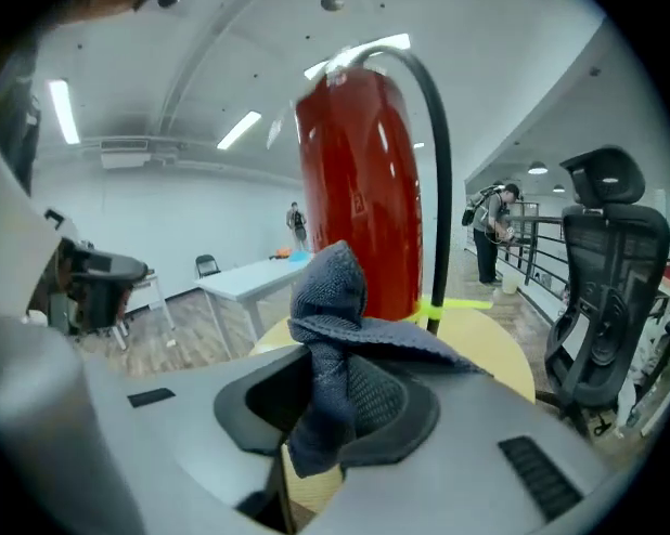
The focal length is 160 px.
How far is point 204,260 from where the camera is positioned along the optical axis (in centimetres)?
322.8

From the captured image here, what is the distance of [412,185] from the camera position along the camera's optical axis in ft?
0.46

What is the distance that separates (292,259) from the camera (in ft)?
3.87

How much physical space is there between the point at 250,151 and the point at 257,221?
202.0cm

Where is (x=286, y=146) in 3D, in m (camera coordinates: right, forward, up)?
(-1.441, 4.165, 3.659)

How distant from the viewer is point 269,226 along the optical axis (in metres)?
4.89

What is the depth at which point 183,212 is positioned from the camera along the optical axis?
2753mm

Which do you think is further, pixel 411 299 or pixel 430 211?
pixel 430 211

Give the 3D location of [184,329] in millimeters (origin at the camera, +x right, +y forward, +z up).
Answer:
(-1988, 1640, -845)

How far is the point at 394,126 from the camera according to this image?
0.12 m

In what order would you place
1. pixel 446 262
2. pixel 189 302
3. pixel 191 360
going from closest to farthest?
pixel 446 262 < pixel 191 360 < pixel 189 302

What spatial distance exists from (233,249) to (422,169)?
19.354 feet

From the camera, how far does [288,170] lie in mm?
4814

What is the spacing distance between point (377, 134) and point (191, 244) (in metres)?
4.39

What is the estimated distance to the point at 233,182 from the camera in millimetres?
3713

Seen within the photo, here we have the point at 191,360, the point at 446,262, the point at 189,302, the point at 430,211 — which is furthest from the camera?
the point at 430,211

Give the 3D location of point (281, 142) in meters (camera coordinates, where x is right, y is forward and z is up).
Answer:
(-1.517, 3.866, 3.585)

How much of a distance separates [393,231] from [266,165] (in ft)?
17.39

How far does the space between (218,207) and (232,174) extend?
3.386ft

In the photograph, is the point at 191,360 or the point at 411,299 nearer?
the point at 411,299

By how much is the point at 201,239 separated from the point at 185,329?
2.43 metres

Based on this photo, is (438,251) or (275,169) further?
(275,169)

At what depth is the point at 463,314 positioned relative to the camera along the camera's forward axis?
1.236ft
